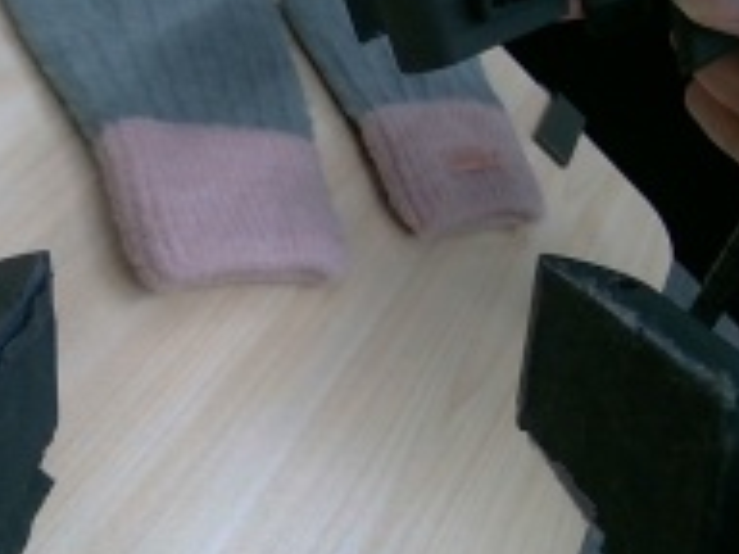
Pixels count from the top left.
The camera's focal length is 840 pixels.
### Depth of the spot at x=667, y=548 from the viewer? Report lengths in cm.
Somewhere near 8.1 cm.

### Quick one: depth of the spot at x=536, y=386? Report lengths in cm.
10.4 cm or so.

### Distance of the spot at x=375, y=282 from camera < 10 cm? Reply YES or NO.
NO

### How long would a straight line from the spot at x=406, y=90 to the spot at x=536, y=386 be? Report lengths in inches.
Somewhere around 9.7 in.

